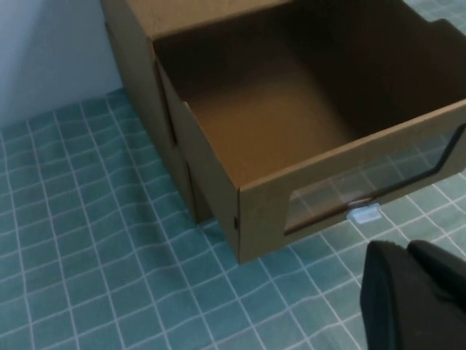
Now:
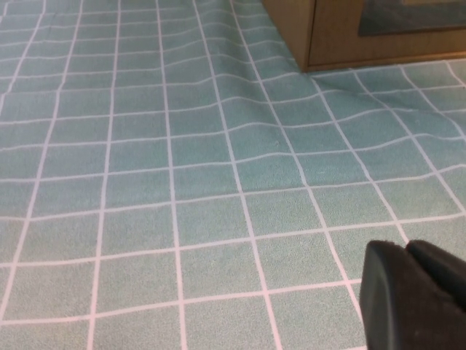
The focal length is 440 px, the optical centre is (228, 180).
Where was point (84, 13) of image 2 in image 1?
[14, 191]
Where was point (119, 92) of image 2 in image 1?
[69, 282]
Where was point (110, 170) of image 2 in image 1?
out of view
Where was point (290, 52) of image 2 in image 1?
[185, 203]
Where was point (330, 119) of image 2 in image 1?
[221, 271]
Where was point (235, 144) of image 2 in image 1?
[162, 315]
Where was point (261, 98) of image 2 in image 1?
[172, 260]
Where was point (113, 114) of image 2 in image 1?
[71, 307]
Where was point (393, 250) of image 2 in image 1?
on the gripper
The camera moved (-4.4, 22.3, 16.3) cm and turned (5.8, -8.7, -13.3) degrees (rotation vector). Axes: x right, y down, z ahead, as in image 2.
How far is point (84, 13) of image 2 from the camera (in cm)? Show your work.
In image 1: (14, 191)
Lens distortion: small
Without the rotation = (14, 191) rotated by (-5.8, 8.7, 13.3) degrees = (89, 194)
Disparity in y = 194 - 13 = 181 px
Pixels from centre = 194 - 180 = 14 px
Depth = (focal length × move down - pixels from centre × move ahead) / disparity = (440 × 22.3 - 14 × 16.3) / 181 = (9812 - 228.2) / 181 = 9583.8 / 181 = 52.9 cm
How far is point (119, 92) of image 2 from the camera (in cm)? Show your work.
In image 1: (69, 282)
Lens distortion: small
Without the rotation = (69, 282) rotated by (-5.8, 8.7, 13.3) degrees = (114, 293)
Disparity in y = 293 - 92 = 201 px
Pixels from centre = 293 - 180 = 113 px
Depth = (focal length × move down - pixels from centre × move ahead) / disparity = (440 × 22.3 - 113 × 16.3) / 201 = (9812 - 1841.9) / 201 = 7970.1 / 201 = 39.7 cm
